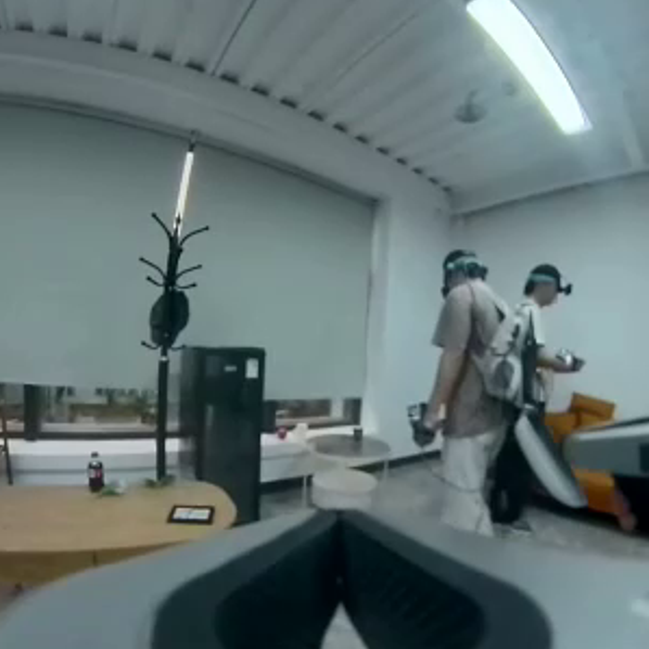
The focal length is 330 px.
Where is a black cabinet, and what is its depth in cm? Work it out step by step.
Location: (224, 433)
Edge pixels: (189, 436), (261, 436)
Apparent span = 261 - 189 = 72 px
Real span ≈ 37.7 cm
Depth = focal length · real span / apparent span = 330 · 37.7 / 72 = 172.8 cm
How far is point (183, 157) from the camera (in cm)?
192.6
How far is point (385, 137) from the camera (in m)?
2.347
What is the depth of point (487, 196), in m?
2.773
